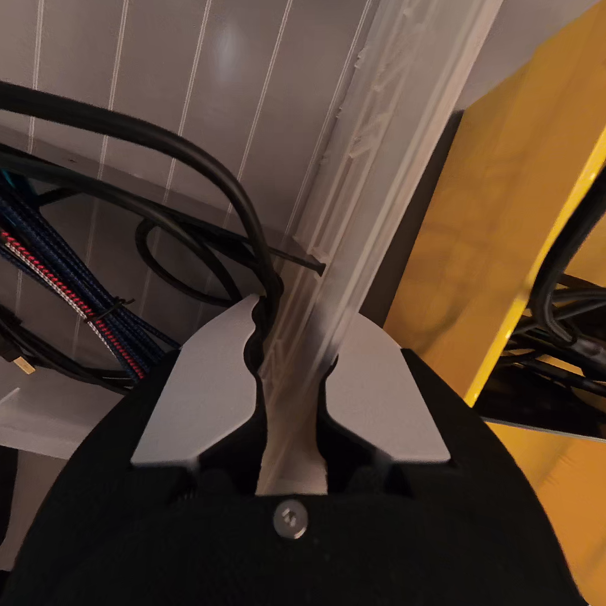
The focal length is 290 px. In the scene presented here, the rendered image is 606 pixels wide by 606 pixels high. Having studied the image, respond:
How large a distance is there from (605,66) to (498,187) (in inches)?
1.51

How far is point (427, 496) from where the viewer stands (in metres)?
0.056

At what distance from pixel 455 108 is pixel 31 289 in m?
0.261

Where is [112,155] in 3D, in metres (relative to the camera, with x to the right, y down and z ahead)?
(-0.101, -0.078, 0.156)

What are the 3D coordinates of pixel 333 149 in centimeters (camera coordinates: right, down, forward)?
(1.5, -7.7, 15.0)

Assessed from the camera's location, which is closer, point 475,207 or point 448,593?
point 448,593

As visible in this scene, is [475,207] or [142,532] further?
[475,207]

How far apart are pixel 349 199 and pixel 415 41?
4.9cm

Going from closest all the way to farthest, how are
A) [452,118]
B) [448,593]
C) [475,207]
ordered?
[448,593]
[475,207]
[452,118]

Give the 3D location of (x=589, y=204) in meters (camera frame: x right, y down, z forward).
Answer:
(0.058, -0.020, 0.062)

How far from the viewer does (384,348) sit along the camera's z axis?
0.096 meters

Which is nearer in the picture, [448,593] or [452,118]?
[448,593]

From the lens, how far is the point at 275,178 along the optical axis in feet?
0.546

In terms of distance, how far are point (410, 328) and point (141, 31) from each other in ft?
0.639

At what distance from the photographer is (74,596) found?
39 mm

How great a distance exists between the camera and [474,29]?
0.070m

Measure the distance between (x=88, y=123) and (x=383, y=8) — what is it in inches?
5.66

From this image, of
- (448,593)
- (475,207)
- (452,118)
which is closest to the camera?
(448,593)

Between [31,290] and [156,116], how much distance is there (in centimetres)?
12.5

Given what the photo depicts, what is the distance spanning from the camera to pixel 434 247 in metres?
0.154

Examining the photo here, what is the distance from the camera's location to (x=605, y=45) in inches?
3.23

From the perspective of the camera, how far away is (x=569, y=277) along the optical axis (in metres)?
0.124

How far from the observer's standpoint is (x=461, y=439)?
6.7 centimetres
